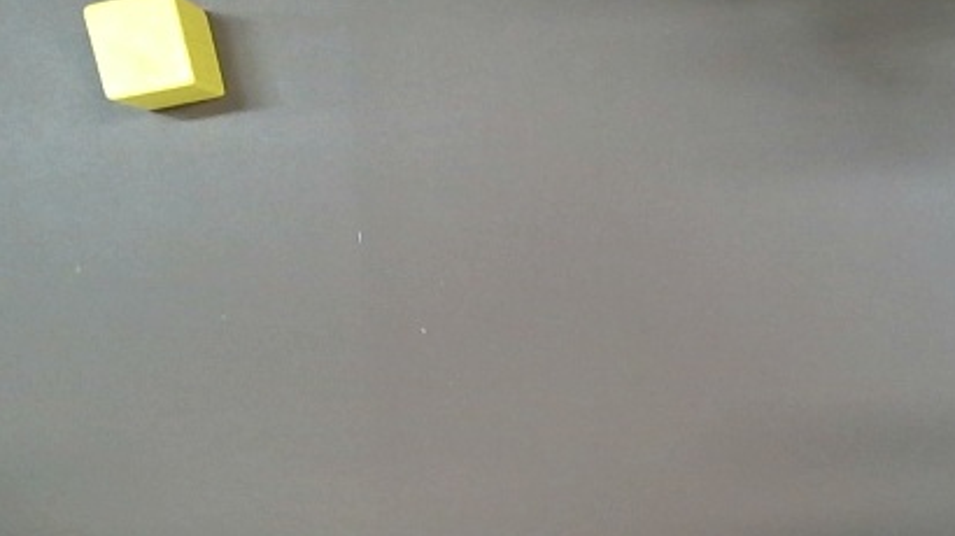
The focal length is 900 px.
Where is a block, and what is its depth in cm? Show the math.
Position in the image: (150, 38)
Edges: (96, 65), (211, 36)
Apparent size = sqrt((211 - 96)^2 + (65 - 36)^2) = 119 px
Physical size ≈ 6.4 cm
Depth = focal length * physical size / apparent size = 900 * 6.4 / 119 = 48.4 cm
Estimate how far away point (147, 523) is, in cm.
57.8
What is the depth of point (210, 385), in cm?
56.1
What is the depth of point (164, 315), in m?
0.552
